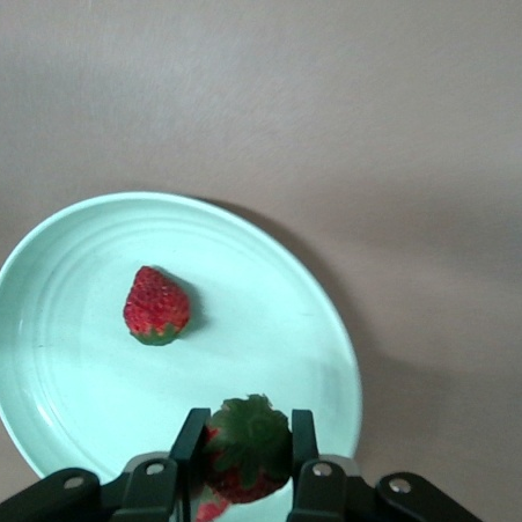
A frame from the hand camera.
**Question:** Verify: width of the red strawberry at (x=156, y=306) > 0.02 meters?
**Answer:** yes

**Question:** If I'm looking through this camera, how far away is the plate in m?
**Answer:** 0.262 meters

